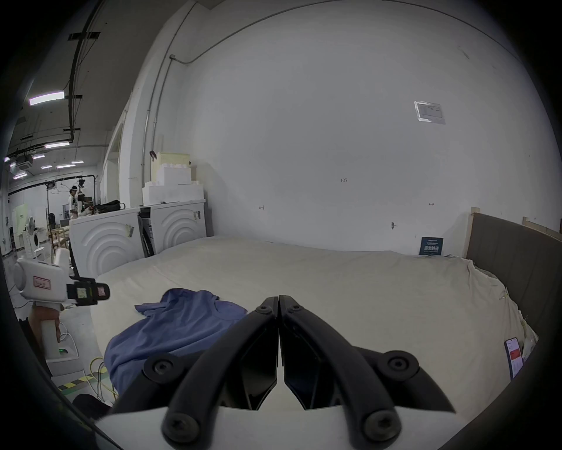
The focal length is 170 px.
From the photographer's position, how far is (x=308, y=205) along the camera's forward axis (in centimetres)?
115.8

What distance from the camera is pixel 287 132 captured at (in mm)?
1121

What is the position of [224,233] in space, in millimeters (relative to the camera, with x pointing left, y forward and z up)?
(557, 1583, -80)

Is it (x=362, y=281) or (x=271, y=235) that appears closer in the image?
(x=362, y=281)

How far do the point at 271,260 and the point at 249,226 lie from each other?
609 mm

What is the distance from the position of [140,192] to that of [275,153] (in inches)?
65.82

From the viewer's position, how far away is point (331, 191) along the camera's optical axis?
3.502 ft

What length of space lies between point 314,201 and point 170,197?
1.16 meters

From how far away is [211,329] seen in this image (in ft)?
1.22

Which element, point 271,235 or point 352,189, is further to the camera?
point 271,235

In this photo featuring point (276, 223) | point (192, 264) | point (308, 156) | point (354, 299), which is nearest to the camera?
point (354, 299)

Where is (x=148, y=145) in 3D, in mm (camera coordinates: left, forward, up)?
(1654, 1477, 996)

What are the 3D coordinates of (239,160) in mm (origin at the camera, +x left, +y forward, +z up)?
(366, 1361, 571)

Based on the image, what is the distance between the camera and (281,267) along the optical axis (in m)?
0.80

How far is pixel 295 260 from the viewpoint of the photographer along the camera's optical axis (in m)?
0.89

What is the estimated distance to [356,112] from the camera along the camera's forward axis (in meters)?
0.88

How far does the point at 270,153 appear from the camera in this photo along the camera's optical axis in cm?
121.7

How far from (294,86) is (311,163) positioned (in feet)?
2.24

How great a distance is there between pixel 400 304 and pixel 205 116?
220.0 cm

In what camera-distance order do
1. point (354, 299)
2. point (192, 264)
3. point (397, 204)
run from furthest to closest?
point (397, 204) → point (192, 264) → point (354, 299)

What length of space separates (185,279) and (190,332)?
35.4 centimetres

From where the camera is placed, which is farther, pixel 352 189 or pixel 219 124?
pixel 219 124

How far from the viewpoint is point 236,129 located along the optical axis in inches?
52.08
